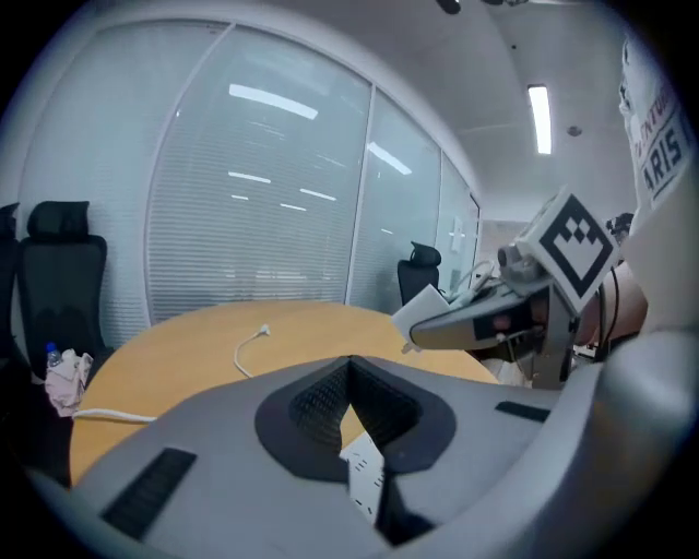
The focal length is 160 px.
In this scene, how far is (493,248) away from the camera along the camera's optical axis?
8.745 ft

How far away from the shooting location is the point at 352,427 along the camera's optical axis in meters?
0.196

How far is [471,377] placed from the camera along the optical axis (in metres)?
0.326

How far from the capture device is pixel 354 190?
93.9 cm

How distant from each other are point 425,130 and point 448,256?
58.35 inches

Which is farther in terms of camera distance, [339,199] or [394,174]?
[394,174]

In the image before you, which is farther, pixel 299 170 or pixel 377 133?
pixel 377 133

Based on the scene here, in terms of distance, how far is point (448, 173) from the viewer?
1.643 metres

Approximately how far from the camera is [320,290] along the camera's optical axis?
93.6 centimetres

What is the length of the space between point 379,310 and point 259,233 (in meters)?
0.980

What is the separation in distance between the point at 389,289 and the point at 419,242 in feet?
1.843

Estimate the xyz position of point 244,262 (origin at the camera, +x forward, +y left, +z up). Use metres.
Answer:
(0.676, 0.480, 0.062)

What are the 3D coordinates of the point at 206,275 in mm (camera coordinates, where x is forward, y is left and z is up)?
(586, 620, 2)

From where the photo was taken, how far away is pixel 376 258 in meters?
1.141

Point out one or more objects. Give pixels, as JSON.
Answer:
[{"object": "strip", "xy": [363, 468]}]

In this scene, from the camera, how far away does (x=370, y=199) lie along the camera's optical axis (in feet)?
3.347

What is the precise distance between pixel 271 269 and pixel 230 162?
532 millimetres

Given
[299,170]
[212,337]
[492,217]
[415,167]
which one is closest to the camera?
[212,337]
